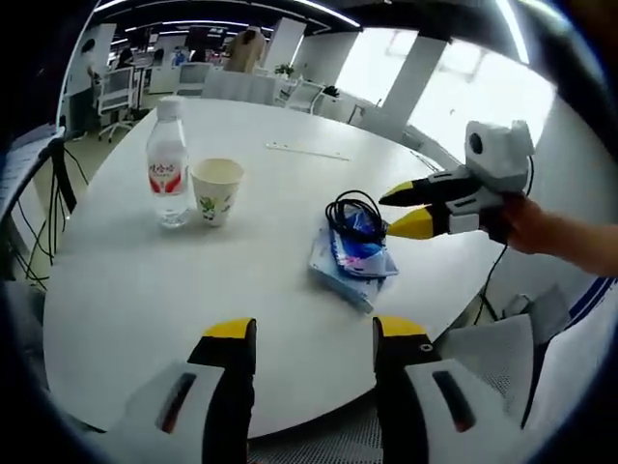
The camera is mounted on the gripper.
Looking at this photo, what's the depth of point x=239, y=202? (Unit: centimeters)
32.7 cm.
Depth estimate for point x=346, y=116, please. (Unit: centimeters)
344.4 cm.
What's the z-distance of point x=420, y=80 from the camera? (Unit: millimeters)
2129 mm.
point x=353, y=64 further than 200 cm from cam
Yes.
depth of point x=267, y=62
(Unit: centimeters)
415.4 cm.
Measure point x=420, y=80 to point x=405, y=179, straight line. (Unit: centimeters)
271.3 cm.
